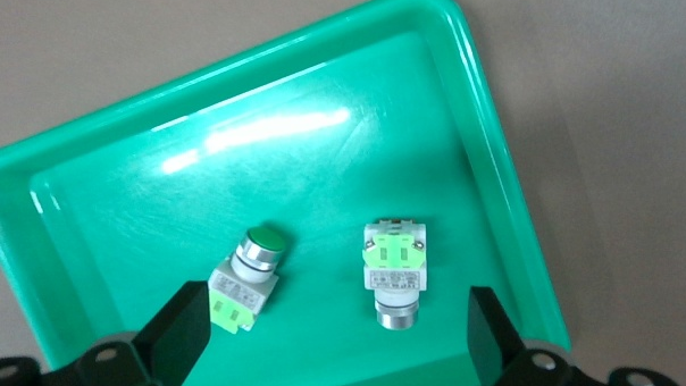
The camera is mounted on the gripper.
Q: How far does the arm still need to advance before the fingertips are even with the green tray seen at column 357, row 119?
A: 121 mm
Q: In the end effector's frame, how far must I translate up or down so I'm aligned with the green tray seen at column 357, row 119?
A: 68 mm up
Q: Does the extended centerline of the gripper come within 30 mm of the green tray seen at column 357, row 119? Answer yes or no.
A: no
